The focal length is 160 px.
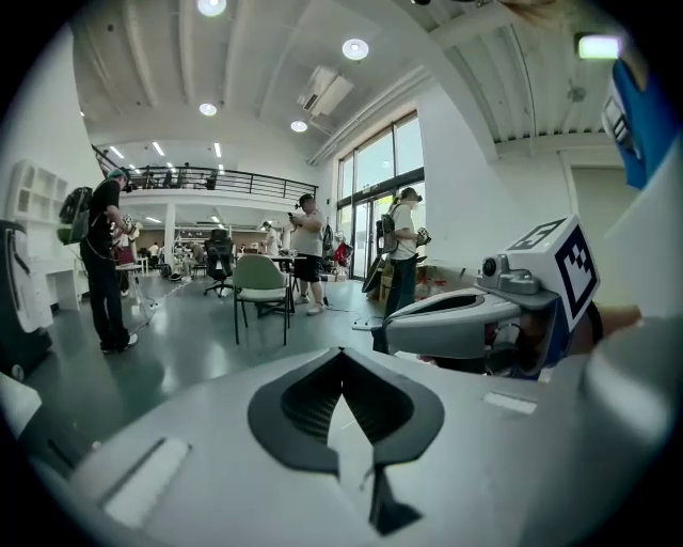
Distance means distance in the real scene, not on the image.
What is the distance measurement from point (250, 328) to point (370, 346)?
125.8 centimetres

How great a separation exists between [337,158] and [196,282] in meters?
5.92

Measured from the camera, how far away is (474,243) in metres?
2.04

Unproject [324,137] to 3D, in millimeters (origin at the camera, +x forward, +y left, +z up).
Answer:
(5190, 621, 5121)

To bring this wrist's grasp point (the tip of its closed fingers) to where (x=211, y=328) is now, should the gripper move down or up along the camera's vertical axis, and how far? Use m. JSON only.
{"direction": "down", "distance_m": 0.578}

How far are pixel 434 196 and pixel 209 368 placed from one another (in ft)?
12.17

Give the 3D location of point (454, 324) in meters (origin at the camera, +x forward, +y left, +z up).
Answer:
(0.095, -0.078, -0.038)

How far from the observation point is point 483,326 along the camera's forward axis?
0.08m

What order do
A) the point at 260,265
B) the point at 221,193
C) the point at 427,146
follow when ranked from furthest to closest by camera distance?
the point at 221,193, the point at 427,146, the point at 260,265

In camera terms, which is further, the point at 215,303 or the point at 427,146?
the point at 427,146

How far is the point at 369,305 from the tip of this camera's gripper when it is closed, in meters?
2.60

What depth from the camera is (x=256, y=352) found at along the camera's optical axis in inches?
45.80

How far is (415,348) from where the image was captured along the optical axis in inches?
4.31

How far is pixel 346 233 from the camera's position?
5.26 m

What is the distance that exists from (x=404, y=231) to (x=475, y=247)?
1503 mm

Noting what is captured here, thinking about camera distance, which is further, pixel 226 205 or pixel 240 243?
pixel 240 243

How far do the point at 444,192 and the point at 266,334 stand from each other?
3.34 meters

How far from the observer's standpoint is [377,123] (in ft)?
11.16

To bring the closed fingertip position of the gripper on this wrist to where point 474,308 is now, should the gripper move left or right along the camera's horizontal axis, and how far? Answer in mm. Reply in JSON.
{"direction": "right", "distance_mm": 91}

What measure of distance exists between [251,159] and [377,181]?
4.46m

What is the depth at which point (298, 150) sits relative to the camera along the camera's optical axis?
5378 millimetres

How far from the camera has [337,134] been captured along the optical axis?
13.639ft

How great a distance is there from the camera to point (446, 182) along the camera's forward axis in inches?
90.08

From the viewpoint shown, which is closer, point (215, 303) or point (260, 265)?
point (260, 265)

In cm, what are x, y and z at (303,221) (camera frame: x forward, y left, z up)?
(203.1, 48.9, 62.7)

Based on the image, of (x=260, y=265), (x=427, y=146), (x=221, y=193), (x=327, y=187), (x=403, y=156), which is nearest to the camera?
(x=260, y=265)

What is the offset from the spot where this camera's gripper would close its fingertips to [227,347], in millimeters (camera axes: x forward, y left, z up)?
(1030, 982, -622)
